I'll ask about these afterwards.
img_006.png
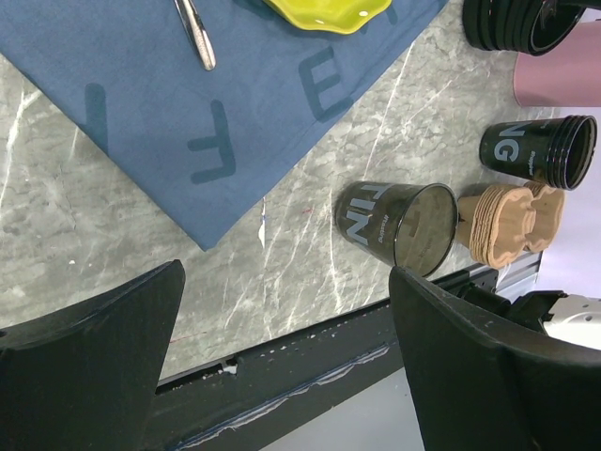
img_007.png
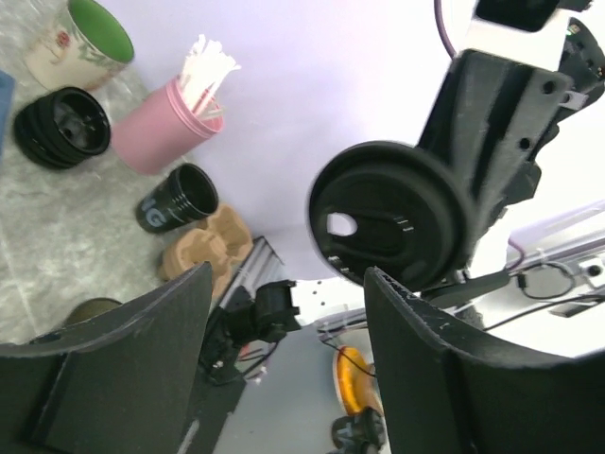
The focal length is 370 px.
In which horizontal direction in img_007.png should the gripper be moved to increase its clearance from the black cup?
Right.
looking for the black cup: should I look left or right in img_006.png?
Right.
